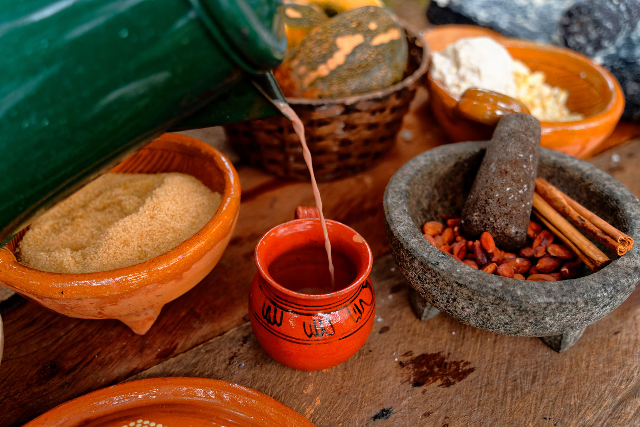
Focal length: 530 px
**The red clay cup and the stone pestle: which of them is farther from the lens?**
stone pestle

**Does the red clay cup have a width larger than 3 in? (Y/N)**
Y

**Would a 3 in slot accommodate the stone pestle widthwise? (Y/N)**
Y

